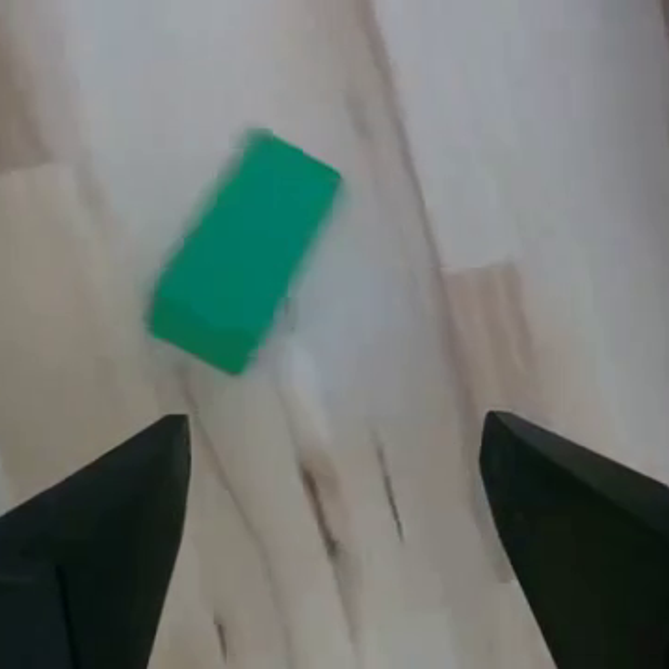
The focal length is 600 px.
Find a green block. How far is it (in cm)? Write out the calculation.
Pixel: (225, 279)
Endpoints: (187, 350), (301, 152)
Size in pixels = √((301 − 187)² + (350 − 152)²) = 228 px
Physical size ≈ 5.9 cm
Distance = focal length × physical size / size in pixels = 600 × 5.9 / 228 = 15.5 cm
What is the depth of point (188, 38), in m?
0.16
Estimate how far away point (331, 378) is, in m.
0.16
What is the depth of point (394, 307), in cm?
16.5
